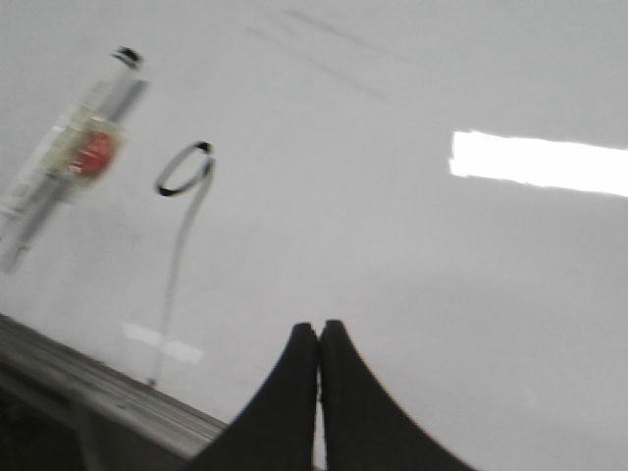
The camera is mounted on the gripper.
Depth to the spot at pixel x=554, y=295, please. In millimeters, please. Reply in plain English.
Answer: In camera coordinates, the spot at pixel x=554, y=295 has a depth of 191 mm.
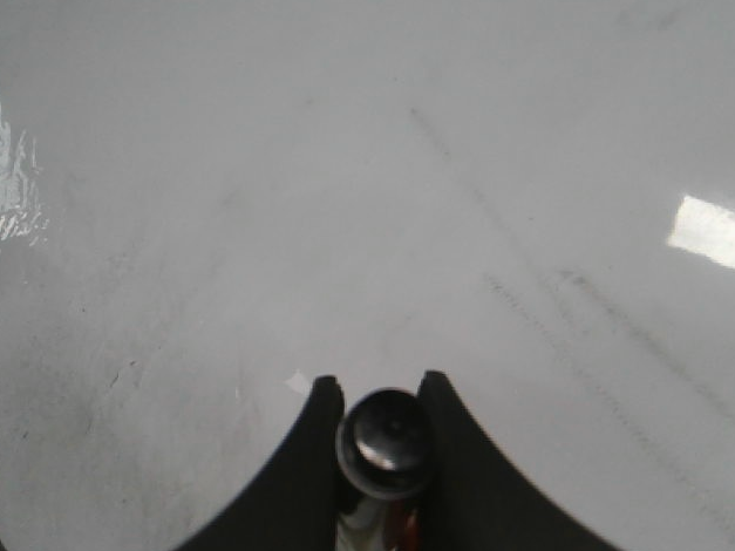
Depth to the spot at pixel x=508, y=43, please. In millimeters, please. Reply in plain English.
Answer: In camera coordinates, the spot at pixel x=508, y=43 has a depth of 232 mm.
